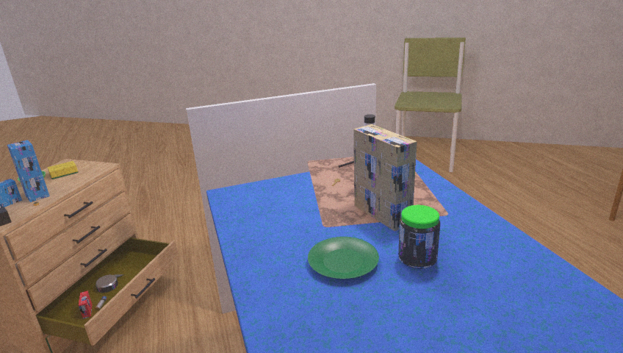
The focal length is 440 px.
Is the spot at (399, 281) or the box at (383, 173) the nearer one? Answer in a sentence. Of the spot at (399, 281) and the box at (383, 173), nearest the camera position is the spot at (399, 281).
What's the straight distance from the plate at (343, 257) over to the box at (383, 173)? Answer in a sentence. The distance separating the plate at (343, 257) and the box at (383, 173) is roughly 22.7 cm.
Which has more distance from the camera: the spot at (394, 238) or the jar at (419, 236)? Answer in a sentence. Of the jar at (419, 236) and the spot at (394, 238), the one farther from the camera is the spot at (394, 238).
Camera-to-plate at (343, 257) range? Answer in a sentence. From the viewpoint of this photo, the plate at (343, 257) is 99.0 cm away.
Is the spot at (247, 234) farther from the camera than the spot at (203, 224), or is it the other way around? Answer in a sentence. Of the spot at (247, 234) and the spot at (203, 224), the one sitting further away is the spot at (203, 224).
